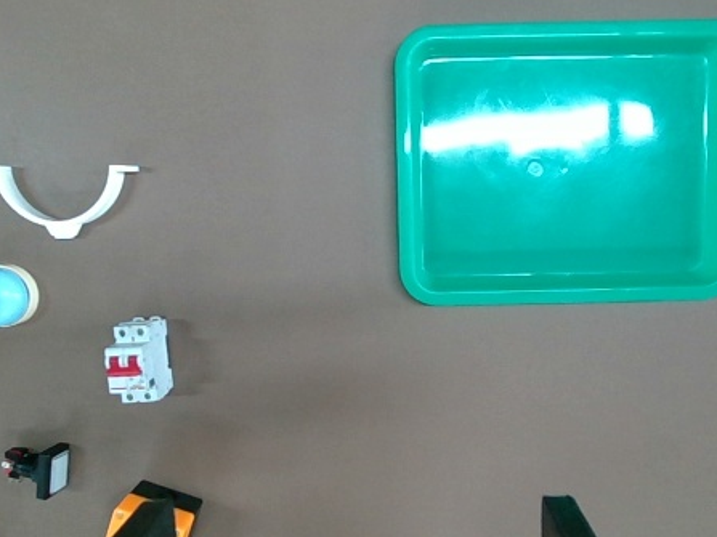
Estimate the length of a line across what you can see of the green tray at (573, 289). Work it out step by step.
Actual span ≈ 26.4 cm
Edges: (571, 22), (576, 301)
Apparent span = √((576 - 571)² + (301 - 22)²) = 279 px
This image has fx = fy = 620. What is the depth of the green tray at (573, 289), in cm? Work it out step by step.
Depth = focal length · actual span / apparent span = 620 · 26.4 / 279 = 58.7 cm
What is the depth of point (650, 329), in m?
0.636
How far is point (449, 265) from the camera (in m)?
0.630
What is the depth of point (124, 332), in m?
0.594
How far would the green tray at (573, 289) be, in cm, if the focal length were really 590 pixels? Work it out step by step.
Depth = focal length · actual span / apparent span = 590 · 26.4 / 279 = 55.8 cm
